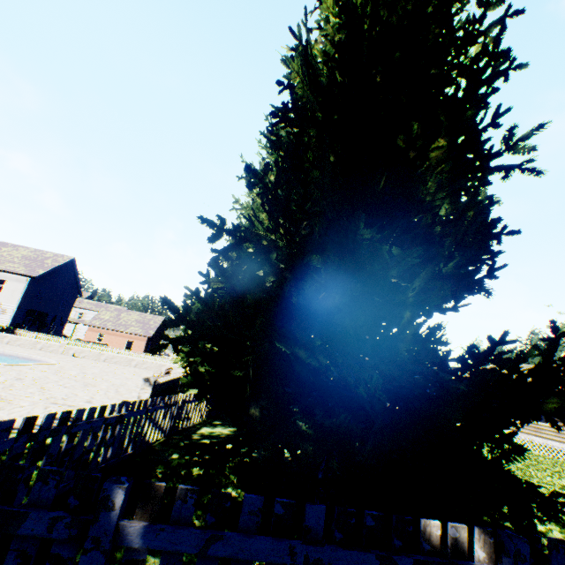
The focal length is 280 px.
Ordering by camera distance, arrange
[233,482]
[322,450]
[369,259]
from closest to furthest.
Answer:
[322,450]
[369,259]
[233,482]

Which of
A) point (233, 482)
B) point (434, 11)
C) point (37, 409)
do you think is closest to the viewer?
point (434, 11)

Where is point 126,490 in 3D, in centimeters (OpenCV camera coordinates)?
(-90, 120, 164)

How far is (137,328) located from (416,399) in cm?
5651

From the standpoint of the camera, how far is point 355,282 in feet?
12.7

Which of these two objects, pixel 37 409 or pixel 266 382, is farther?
pixel 37 409

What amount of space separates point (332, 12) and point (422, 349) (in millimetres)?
6426

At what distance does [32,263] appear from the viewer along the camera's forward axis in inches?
1348

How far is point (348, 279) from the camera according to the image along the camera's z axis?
272cm

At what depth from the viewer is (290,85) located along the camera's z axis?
468cm

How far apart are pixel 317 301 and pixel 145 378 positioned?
9.36m

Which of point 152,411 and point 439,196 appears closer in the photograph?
point 439,196

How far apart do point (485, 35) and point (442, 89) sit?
0.78m

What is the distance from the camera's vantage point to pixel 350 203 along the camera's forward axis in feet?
15.5

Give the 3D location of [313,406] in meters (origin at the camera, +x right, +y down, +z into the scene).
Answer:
(0.38, 1.52, 3.46)

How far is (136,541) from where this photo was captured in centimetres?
161

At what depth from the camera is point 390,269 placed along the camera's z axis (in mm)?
3439

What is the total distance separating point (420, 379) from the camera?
3.54 meters

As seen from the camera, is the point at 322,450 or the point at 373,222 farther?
the point at 373,222

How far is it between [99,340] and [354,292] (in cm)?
6369

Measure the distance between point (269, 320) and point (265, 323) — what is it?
1.15 ft

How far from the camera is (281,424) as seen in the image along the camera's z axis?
2893 millimetres

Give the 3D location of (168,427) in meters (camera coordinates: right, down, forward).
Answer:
(-3.05, 3.88, 7.55)
